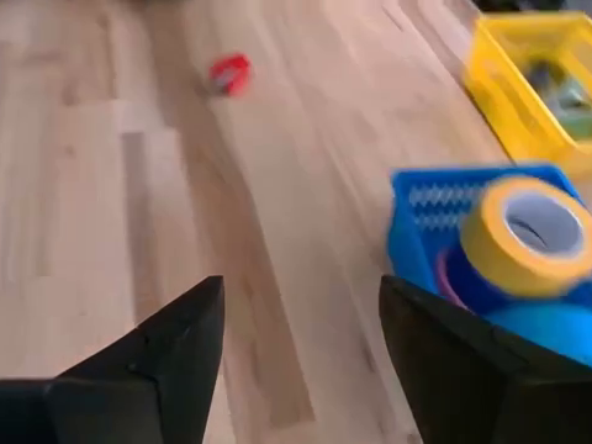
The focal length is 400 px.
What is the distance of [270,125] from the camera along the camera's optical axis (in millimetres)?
329

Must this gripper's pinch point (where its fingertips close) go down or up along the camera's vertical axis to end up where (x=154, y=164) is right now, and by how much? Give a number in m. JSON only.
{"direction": "up", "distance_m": 0.062}

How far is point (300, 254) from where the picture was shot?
10.47 inches

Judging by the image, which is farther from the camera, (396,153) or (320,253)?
(396,153)

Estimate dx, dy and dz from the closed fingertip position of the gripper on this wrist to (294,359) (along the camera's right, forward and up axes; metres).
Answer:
(-0.004, 0.118, -0.060)

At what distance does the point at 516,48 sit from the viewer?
37.6cm

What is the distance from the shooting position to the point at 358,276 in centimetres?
26.2

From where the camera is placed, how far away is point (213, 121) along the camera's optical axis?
1.057 feet

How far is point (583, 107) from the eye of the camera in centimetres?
35.7

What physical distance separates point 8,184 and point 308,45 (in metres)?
0.293

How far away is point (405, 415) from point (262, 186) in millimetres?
171

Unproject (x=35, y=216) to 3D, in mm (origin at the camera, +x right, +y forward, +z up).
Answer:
(-175, 253, 4)

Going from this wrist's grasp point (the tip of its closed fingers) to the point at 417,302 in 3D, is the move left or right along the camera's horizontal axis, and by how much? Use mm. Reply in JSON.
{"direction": "right", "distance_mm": 23}

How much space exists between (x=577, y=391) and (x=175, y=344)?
0.184 feet

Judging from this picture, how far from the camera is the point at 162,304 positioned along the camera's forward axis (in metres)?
0.234

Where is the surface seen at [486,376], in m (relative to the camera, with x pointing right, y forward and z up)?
(0.030, 0.064, -0.024)

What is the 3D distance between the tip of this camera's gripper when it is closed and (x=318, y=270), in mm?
152

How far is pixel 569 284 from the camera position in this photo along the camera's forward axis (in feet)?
0.629

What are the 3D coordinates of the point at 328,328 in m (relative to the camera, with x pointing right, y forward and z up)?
(0.019, 0.240, -0.064)

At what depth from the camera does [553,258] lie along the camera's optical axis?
0.188m

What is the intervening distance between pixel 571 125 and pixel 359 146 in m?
0.182

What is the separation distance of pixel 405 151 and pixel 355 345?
0.169m

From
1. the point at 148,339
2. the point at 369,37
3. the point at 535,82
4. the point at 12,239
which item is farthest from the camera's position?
the point at 369,37

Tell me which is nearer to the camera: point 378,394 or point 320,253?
point 378,394

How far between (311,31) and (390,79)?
0.326 ft

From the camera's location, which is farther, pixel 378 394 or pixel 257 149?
pixel 257 149

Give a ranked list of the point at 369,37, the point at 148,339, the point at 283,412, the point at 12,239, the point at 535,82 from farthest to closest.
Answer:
the point at 369,37 → the point at 535,82 → the point at 12,239 → the point at 283,412 → the point at 148,339
